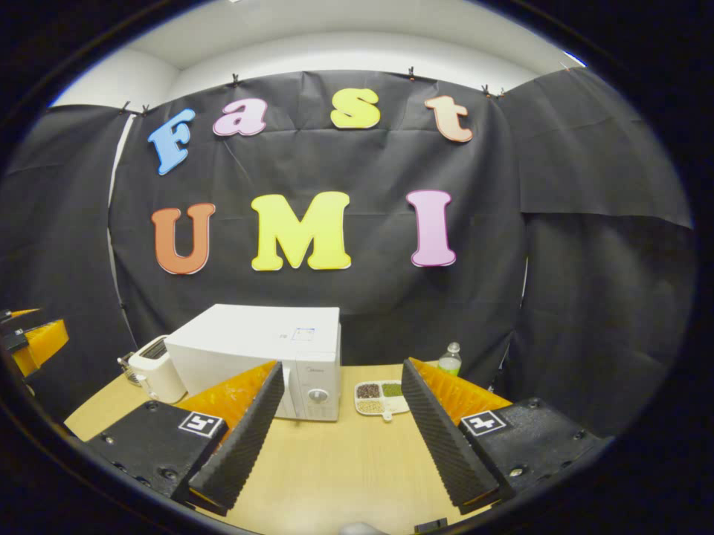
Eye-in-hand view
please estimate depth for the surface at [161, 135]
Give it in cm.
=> 63.4cm
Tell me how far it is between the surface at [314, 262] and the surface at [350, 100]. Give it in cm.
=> 78.6cm
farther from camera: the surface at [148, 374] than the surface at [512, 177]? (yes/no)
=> no
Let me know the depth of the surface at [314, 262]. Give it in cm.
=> 84.9cm
